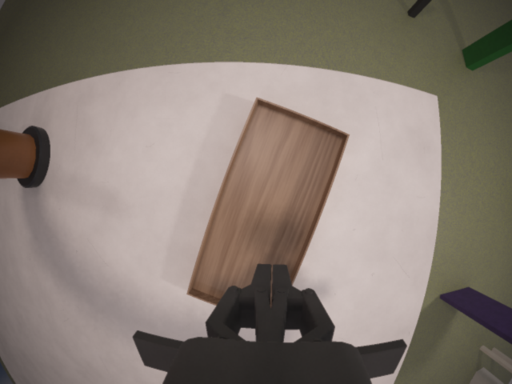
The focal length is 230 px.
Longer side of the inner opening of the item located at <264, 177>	0.207 metres
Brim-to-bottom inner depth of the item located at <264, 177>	0.014 metres
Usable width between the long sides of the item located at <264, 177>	0.095 metres
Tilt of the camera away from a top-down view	3°
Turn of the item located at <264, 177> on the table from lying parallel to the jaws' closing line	71°
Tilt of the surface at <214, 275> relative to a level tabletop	0°
